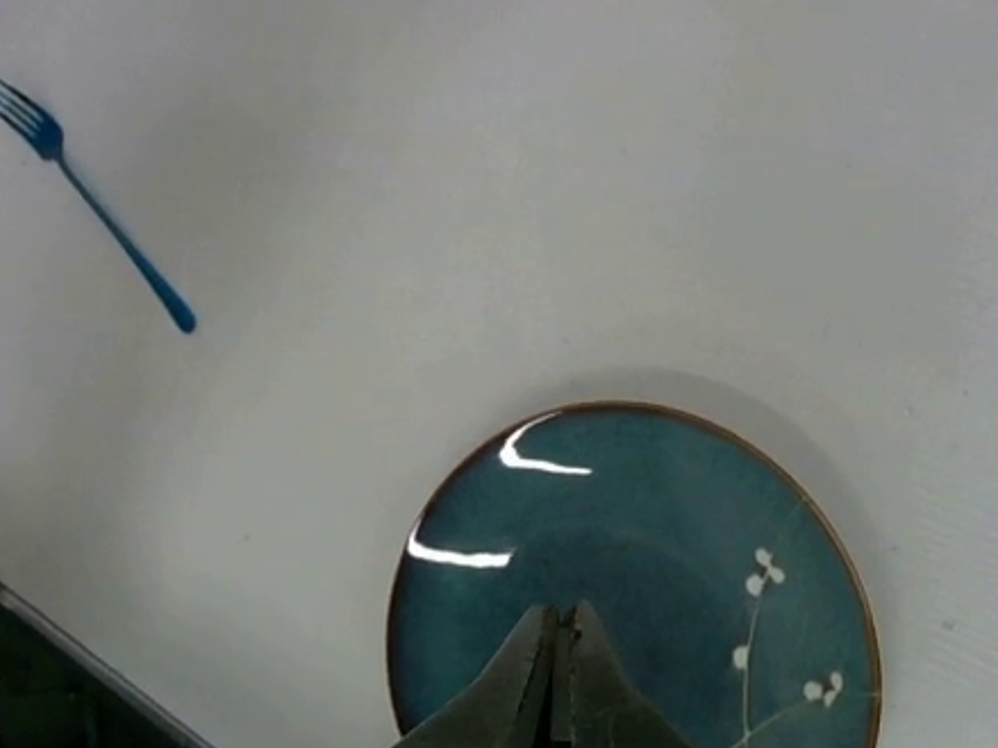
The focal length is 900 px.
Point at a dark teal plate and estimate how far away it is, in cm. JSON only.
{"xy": [644, 512], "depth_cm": 36.4}
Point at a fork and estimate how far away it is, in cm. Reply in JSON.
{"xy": [3, 98], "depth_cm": 54.0}
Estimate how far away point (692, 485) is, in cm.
35.2
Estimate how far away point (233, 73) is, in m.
0.472
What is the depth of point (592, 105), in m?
0.390
